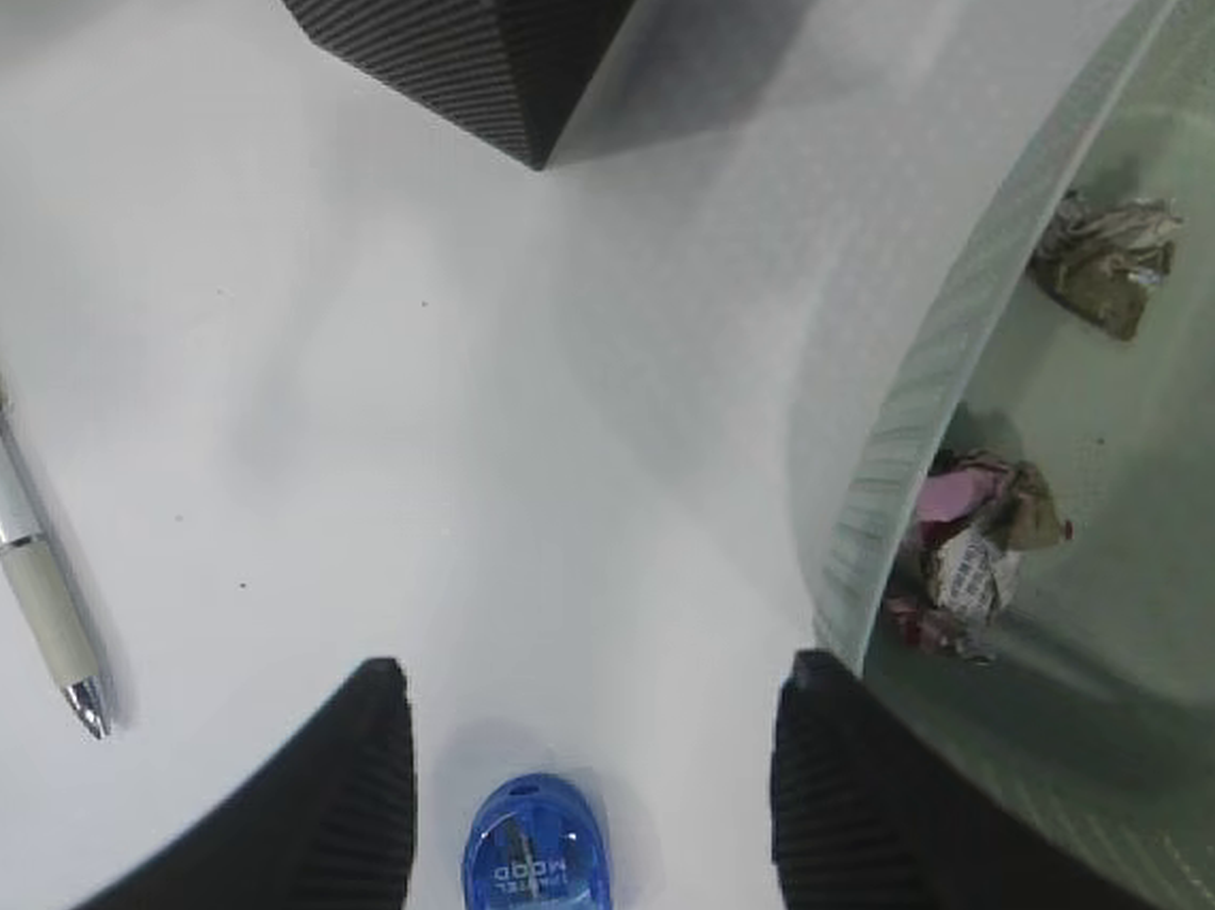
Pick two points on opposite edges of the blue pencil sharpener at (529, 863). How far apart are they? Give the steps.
Actual span ≈ 3.6 cm
Endpoints: (463, 873), (605, 852)
Apparent span = √((605 - 463)² + (873 - 852)²) = 144 px
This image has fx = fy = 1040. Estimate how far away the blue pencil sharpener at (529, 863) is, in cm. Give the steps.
Distance = focal length × actual span / apparent span = 1040 × 3.6 / 144 = 26.0 cm
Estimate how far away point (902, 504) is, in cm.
18.7
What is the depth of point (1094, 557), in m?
0.28
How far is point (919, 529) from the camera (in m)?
0.26
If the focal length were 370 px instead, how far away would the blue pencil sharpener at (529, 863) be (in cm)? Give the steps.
Distance = focal length × actual span / apparent span = 370 × 3.6 / 144 = 9.2 cm
